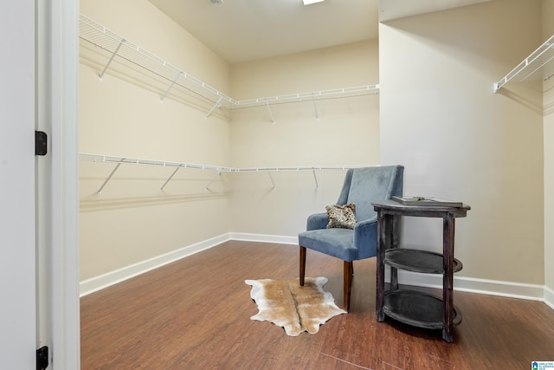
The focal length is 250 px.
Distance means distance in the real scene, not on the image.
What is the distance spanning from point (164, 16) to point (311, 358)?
3256mm

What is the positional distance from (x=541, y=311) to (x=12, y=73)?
297 cm

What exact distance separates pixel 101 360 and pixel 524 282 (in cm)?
280

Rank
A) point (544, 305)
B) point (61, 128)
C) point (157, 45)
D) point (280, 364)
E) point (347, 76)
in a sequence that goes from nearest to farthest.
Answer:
point (61, 128) < point (280, 364) < point (544, 305) < point (157, 45) < point (347, 76)

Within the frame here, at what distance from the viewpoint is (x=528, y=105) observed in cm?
190

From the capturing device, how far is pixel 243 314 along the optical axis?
5.51 ft

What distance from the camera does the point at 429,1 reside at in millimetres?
1979

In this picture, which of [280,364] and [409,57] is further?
[409,57]

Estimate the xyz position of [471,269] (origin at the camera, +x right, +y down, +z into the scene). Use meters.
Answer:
(1.55, 0.67, 2.02)

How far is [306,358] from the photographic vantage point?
126cm

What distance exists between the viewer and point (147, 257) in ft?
8.13

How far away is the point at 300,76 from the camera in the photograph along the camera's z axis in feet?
11.4

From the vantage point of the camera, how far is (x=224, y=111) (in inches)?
147

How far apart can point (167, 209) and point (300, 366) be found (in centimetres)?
210

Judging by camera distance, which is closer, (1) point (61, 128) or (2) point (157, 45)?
(1) point (61, 128)

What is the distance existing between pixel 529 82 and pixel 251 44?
2824mm

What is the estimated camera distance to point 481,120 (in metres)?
1.99

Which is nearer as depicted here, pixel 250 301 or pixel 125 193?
pixel 250 301

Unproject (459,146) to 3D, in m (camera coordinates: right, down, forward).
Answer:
(1.46, -0.31, 2.03)

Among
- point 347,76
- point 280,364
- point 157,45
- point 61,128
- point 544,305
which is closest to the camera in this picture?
point 61,128

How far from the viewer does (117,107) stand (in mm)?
2178

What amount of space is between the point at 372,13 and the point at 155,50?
2.27 meters

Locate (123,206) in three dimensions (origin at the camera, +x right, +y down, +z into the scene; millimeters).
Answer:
(-1366, 192, 2250)
